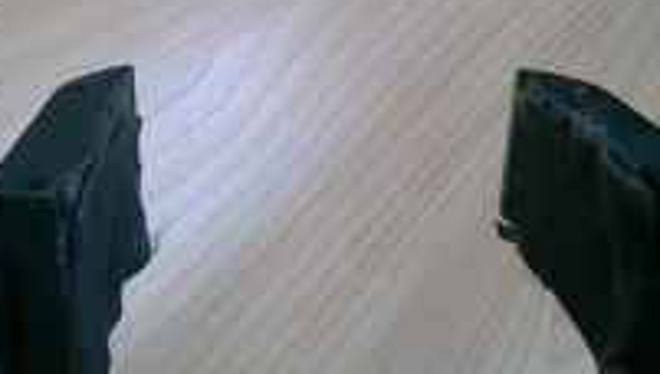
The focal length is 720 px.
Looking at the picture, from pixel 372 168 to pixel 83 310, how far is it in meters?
0.144

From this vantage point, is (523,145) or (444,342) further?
(444,342)

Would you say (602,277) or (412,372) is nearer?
(602,277)

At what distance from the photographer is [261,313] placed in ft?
0.603

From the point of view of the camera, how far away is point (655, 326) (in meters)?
0.082

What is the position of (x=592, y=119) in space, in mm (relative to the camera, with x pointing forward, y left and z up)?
(91, -32, 8)

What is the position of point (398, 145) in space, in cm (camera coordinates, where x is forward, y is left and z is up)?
(22.3, -2.1, 1.3)

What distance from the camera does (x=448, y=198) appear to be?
0.222 m

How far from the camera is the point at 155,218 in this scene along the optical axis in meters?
0.182

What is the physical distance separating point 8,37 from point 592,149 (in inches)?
6.20

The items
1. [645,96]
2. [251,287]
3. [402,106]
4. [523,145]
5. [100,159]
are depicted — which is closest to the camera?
[100,159]

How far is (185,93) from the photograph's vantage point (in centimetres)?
20.0

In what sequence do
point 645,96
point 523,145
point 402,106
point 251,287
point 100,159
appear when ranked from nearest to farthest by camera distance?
point 100,159 < point 523,145 < point 251,287 < point 402,106 < point 645,96

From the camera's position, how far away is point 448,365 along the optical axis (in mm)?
199

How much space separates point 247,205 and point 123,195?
103 millimetres

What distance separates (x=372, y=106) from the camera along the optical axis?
8.85 inches

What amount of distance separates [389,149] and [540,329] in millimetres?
67

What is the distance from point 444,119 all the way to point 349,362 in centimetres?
8.7

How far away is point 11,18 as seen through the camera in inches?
7.38

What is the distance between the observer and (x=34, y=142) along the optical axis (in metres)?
0.079

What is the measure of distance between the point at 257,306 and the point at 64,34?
0.304 feet

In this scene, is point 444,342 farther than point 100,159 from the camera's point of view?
Yes

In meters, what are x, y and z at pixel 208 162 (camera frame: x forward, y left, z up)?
(0.194, 0.034, 0.007)
